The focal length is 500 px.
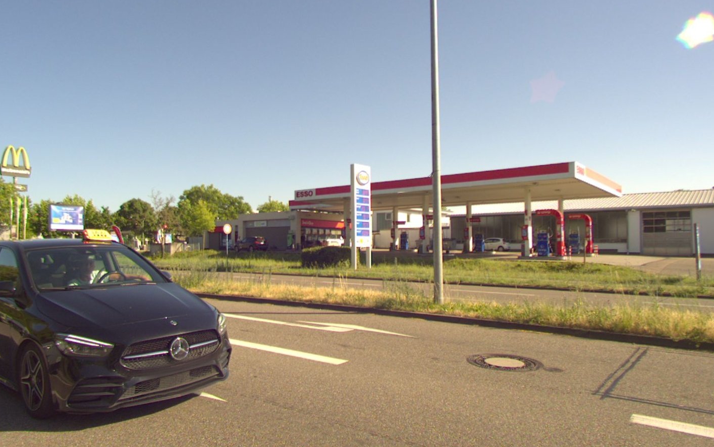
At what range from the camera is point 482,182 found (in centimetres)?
3575

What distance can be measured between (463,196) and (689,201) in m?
22.4

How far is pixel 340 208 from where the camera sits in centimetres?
5491

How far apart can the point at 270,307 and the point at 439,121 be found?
517 cm

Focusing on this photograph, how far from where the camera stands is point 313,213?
186 ft

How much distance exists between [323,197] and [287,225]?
41.7 feet

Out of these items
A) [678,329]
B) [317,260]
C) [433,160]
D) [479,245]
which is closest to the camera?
[678,329]

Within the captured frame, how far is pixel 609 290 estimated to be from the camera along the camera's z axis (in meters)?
19.5

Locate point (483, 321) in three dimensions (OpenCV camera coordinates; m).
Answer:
(2.11, 1.61, 8.79)

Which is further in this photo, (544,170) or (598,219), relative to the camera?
(598,219)

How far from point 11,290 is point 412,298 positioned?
24.2 ft

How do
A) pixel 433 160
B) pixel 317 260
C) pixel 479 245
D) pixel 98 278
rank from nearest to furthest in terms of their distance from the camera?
1. pixel 98 278
2. pixel 433 160
3. pixel 317 260
4. pixel 479 245

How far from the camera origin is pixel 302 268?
33.2 metres

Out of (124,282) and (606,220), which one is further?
(606,220)

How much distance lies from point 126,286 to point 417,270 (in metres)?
24.7

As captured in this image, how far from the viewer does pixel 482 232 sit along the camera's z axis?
48.3 meters

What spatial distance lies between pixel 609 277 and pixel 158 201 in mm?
36366

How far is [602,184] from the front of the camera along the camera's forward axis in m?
38.6

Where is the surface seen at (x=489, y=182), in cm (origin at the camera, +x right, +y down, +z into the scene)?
(887, -273, 3546)

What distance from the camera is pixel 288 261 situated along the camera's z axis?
133 ft

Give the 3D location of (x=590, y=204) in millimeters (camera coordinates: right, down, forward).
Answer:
(24580, -1900, 56867)

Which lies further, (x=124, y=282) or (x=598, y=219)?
(x=598, y=219)

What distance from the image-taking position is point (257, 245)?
5013 centimetres
